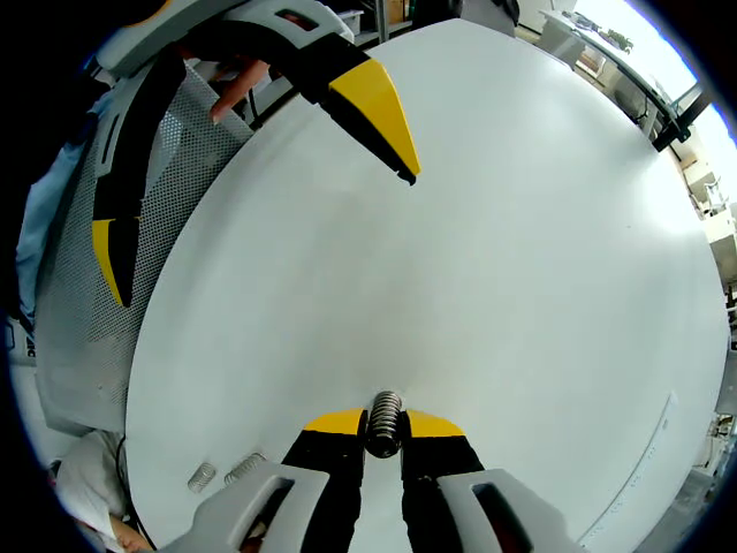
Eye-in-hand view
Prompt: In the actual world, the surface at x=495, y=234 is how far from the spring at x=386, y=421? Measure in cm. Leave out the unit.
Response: 13.7

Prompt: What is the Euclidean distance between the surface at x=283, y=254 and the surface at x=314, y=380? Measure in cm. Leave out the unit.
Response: 8.8

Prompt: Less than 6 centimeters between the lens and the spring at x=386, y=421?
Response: no

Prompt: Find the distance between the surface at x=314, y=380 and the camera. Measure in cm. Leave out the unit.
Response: 14.6

